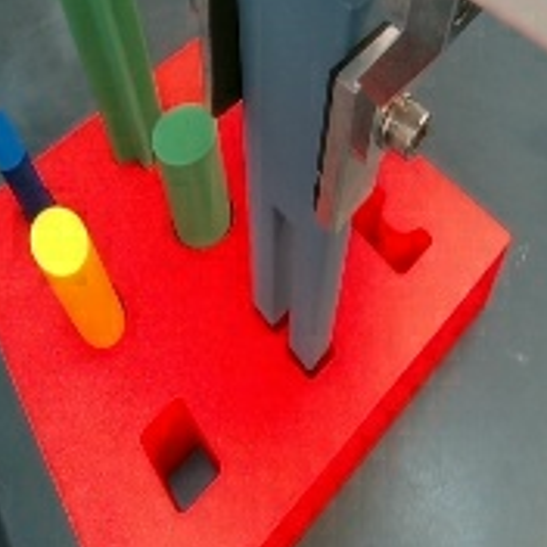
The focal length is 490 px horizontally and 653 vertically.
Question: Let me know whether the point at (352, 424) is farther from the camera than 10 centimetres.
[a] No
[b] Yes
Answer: b

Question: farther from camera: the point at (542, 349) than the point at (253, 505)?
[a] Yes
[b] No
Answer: a

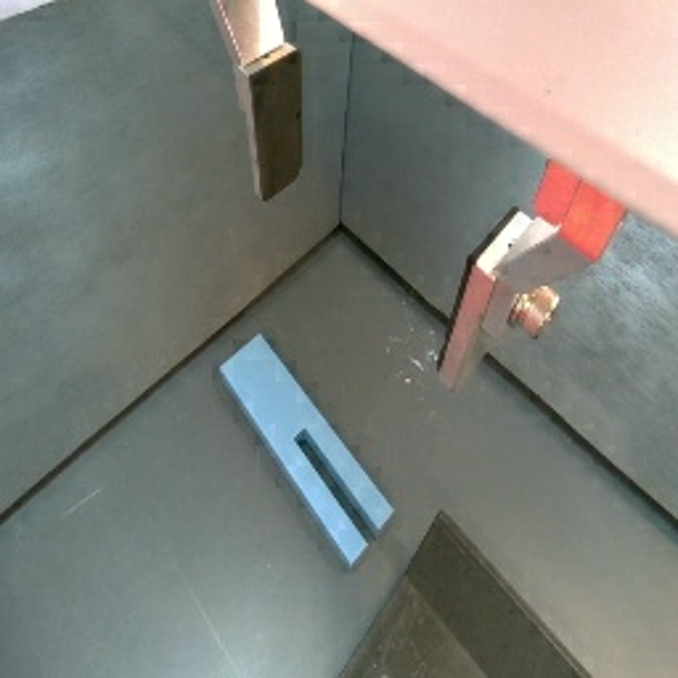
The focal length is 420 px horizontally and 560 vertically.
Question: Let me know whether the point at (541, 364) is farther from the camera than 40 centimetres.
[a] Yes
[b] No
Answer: b

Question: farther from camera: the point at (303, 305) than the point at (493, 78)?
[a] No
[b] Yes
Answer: b

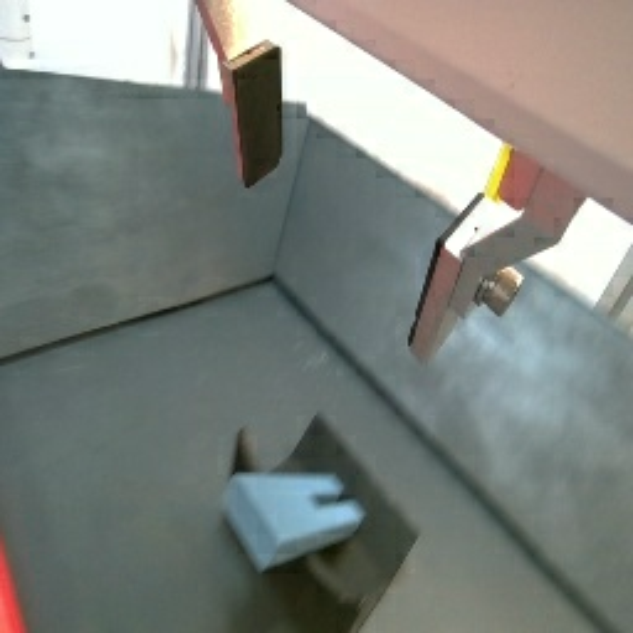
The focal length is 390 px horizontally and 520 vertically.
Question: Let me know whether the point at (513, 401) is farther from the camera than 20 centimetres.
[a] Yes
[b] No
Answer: a

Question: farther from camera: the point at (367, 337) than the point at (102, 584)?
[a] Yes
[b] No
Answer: a

